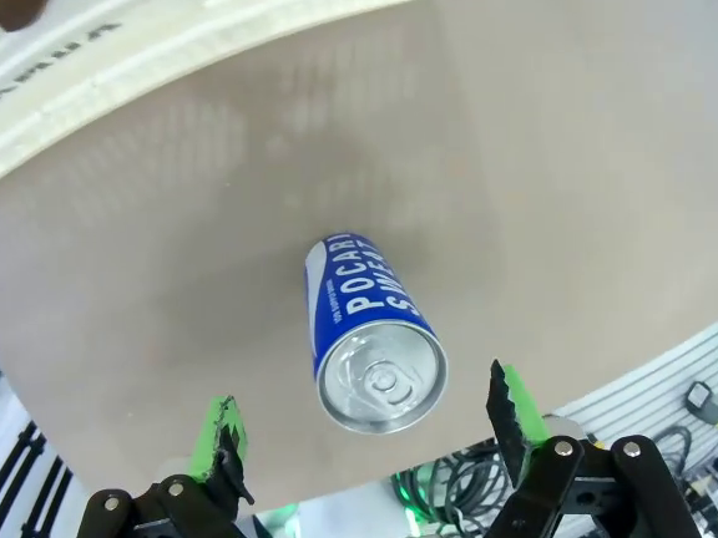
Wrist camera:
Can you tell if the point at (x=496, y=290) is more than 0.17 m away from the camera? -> yes
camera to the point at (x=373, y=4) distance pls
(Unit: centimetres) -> 23.0 cm, roughly.
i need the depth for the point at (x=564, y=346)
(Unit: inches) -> Around 13.7 in.
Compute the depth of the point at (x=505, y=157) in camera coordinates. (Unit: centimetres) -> Roughly 29.0 cm from the viewpoint.
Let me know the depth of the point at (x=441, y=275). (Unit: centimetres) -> It's 31.2 cm away.
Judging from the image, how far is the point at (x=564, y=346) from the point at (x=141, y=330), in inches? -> That's roughly 13.1 in.
